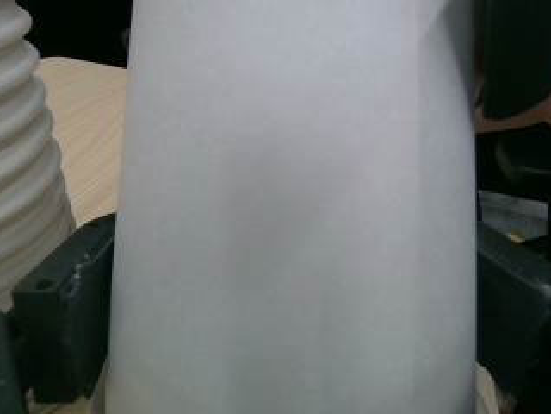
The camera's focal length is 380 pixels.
Find out if point (x=16, y=202) is farther than 40mm from the camera
Return JSON. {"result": true}
What's the distance to point (x=171, y=283) from the camera position? In mm, please. Return JSON. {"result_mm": 58}
At what distance from the camera does point (x=527, y=335) appear? In mm, please. Return JSON. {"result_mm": 65}
Now find how far point (x=107, y=306) is from point (x=527, y=335). In mm, please. Return JSON. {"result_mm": 75}
camera to point (x=155, y=388) distance pls
In mm, please. Return JSON. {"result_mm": 60}
Point (x=107, y=130) and point (x=171, y=283): distance? In mm, please. Return JSON. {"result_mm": 378}
What distance is point (x=107, y=130) from the camera at? In mm, please. Return JSON. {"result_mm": 386}
